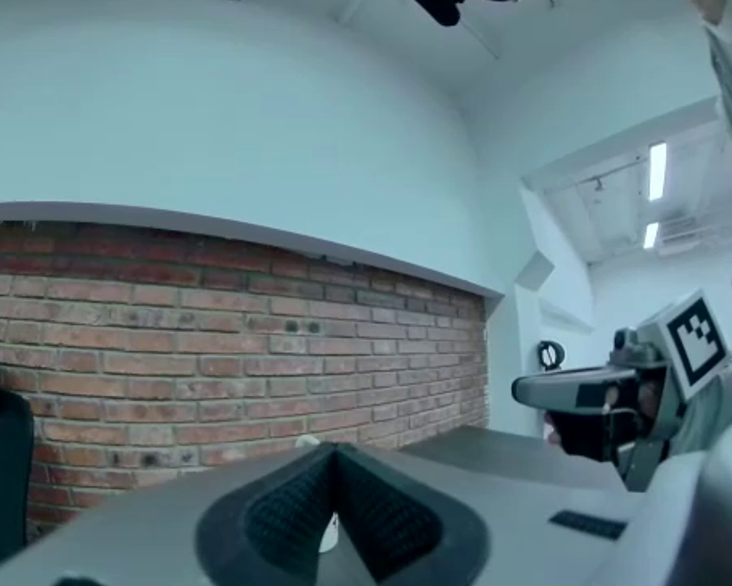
Prompt: Depth reading at pixel (452, 430)?
Response: 0.961 meters

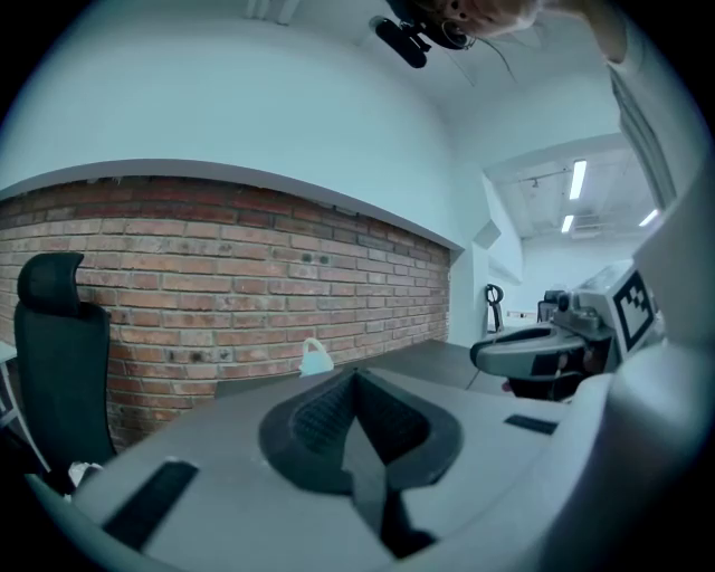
Prompt: Depth reading at pixel (272, 324)?
Response: 0.546 meters

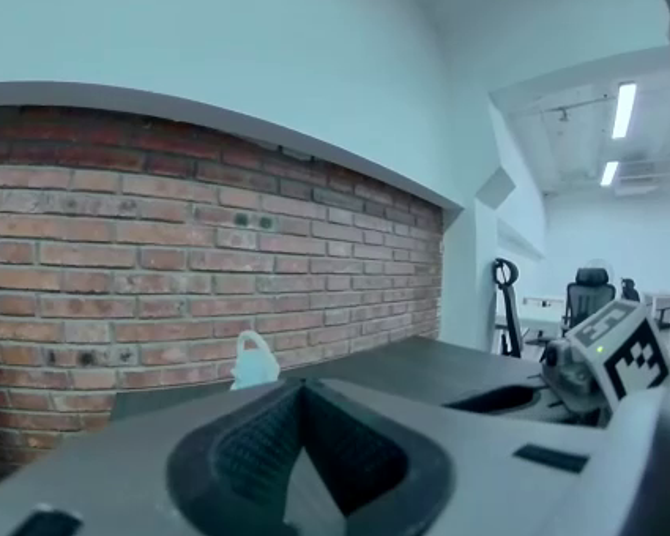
Prompt: Depth reading at pixel (90, 292)?
Response: 0.366 meters

